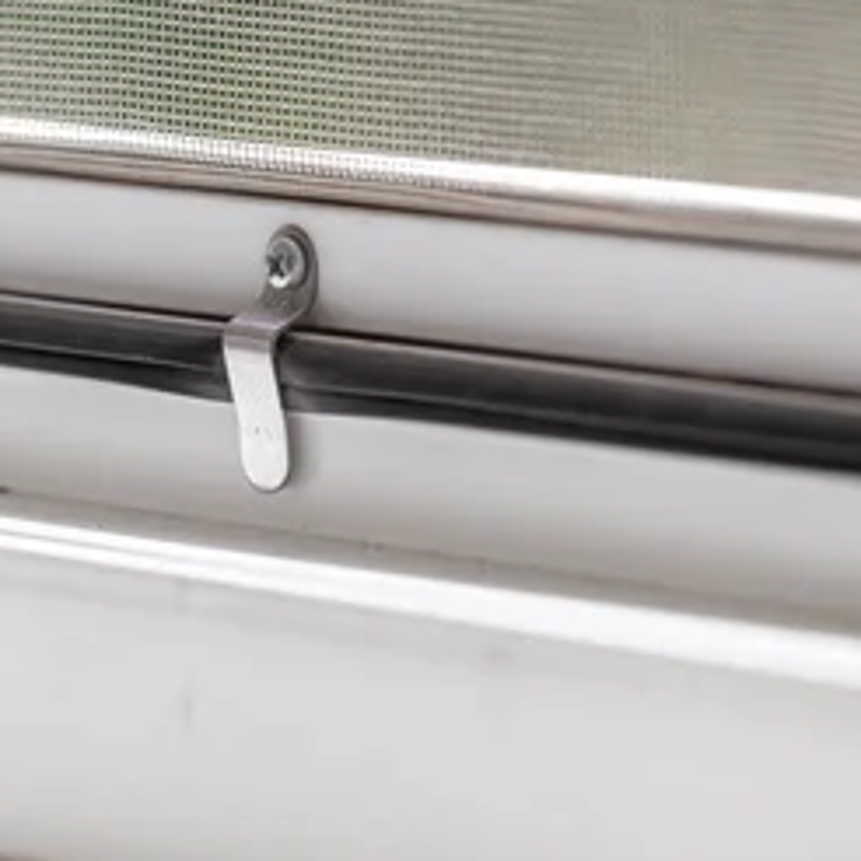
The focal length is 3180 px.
From the camera, how far is the metal clamp? -> roughly 446 mm
In this picture, how far from the camera is the surface at (463, 747)? -> roughly 456 mm
Please report the distance between the lens and the surface at (593, 561). -> roughly 449 mm
Tell me the distance from the viewpoint to the surface at (75, 29). -> roughly 448 mm
Compute the depth of the surface at (502, 131) in camera coordinates. -> roughly 435 mm
What's the 3D distance the metal clamp at pixel (260, 358) to the surface at (75, 29)? -> roughly 53 mm
